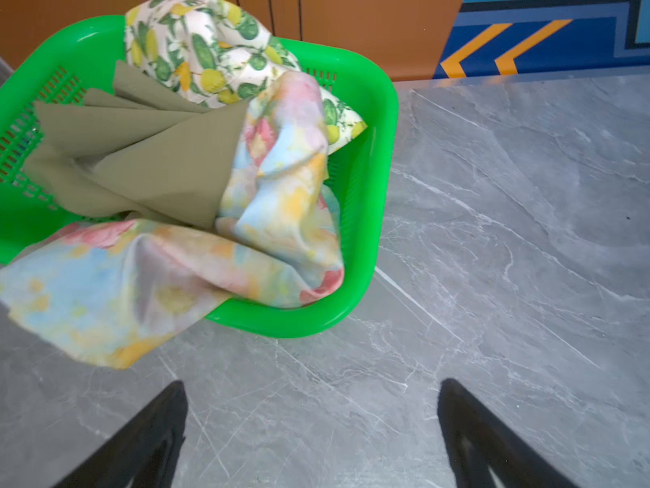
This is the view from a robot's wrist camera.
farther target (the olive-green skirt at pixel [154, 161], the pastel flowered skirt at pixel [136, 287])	olive-green skirt
